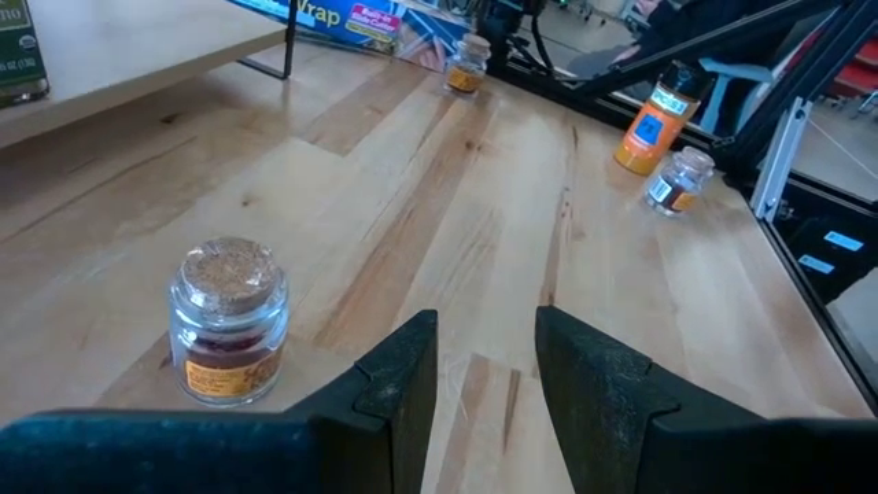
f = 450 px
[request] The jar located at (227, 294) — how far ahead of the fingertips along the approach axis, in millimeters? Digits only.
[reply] 33
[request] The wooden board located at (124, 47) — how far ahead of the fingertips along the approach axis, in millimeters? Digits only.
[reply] 198
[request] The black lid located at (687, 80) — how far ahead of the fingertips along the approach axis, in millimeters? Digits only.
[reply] 372
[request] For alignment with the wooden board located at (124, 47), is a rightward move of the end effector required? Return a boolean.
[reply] False
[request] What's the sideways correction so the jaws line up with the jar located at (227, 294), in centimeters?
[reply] left by 8.0
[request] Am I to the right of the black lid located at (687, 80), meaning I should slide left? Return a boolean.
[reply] False
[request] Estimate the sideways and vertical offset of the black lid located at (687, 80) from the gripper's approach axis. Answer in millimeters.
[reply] right by 232, up by 65
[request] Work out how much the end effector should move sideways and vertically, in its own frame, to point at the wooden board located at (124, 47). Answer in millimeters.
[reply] left by 206, up by 80
